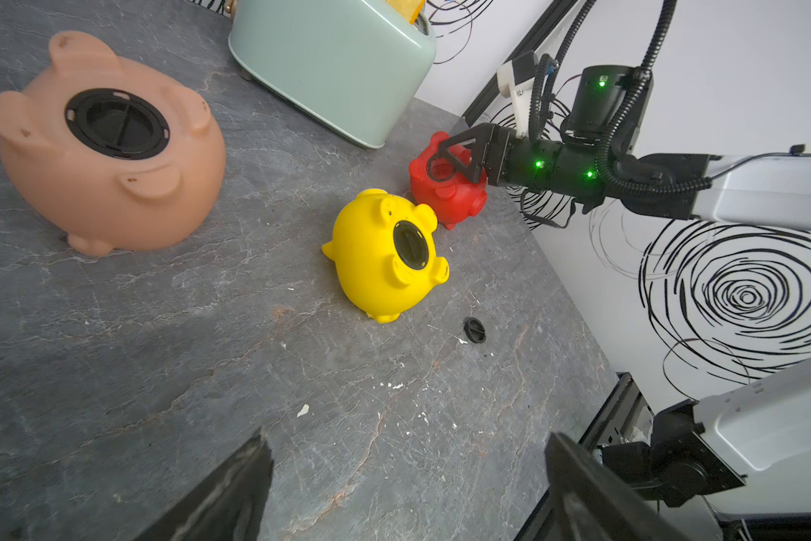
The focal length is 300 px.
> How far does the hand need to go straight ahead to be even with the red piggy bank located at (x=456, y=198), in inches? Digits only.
14.4
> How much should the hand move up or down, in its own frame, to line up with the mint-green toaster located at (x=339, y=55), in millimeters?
142 up
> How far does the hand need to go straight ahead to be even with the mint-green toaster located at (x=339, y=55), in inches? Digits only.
14.5
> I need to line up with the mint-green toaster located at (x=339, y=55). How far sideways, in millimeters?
80 to the left
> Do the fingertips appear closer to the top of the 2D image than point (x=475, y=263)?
no
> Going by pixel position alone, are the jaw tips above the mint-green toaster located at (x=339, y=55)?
no
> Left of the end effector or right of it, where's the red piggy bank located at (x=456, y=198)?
right
